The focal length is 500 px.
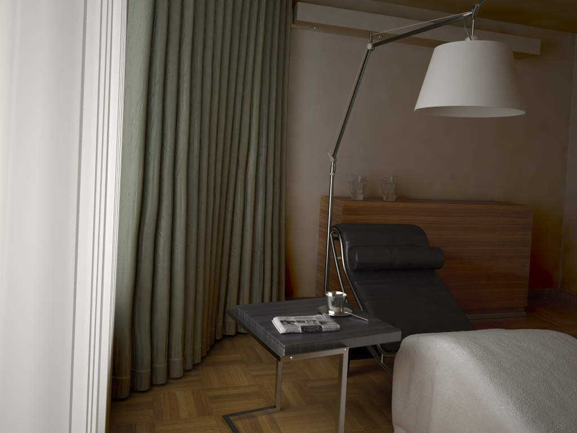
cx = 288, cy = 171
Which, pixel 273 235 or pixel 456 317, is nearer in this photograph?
pixel 456 317

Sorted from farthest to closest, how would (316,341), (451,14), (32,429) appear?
(451,14), (316,341), (32,429)

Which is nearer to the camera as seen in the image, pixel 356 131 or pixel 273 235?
pixel 273 235

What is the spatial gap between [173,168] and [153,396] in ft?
3.63

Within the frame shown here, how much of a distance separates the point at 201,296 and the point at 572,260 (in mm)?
3576

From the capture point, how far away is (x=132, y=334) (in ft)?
7.92

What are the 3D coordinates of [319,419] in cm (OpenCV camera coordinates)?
(14, 112, 226)

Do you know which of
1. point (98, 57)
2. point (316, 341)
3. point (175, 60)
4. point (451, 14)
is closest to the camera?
point (98, 57)

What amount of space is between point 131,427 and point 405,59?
326cm

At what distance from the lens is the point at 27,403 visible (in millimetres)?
322

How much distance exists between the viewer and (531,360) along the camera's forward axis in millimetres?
1811

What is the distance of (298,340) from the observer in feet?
5.88

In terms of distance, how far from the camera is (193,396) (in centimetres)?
241

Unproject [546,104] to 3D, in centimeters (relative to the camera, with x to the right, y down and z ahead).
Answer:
(236, -62, 455)

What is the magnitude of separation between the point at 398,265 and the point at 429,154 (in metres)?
1.67

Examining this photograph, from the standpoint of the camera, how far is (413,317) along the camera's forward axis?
8.45 feet

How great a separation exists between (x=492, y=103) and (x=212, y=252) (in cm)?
174

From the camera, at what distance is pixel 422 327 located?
253 centimetres

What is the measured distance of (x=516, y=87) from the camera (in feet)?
6.48

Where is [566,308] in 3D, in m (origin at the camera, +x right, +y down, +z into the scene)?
(2.43, 1.19, 4.35)

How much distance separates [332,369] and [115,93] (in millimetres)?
2202

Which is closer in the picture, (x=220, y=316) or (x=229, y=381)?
(x=229, y=381)

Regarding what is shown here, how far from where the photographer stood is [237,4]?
296 centimetres
